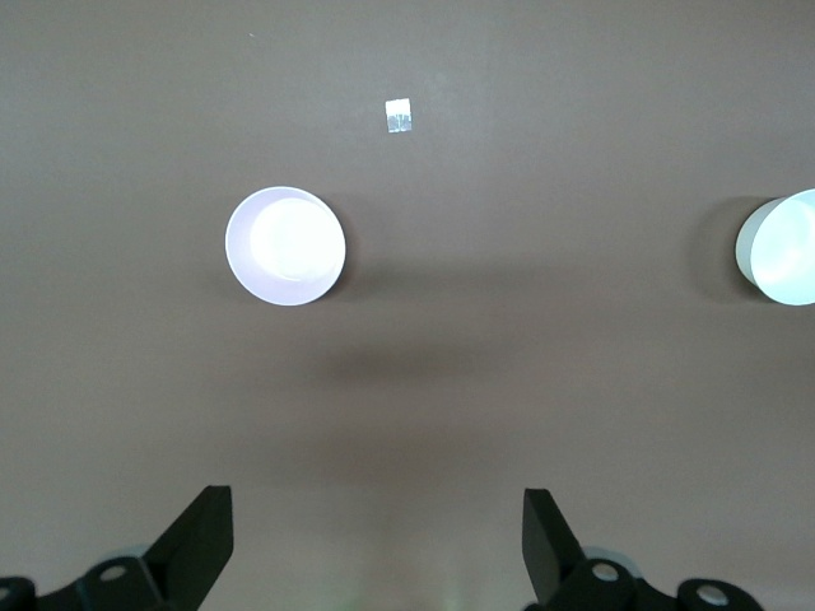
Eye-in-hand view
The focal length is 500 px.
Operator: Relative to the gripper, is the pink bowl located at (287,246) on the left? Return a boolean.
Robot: true
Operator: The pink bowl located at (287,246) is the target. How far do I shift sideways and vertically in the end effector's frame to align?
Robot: left by 0.125 m, then up by 0.099 m
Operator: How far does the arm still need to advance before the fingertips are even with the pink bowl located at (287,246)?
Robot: 0.380 m
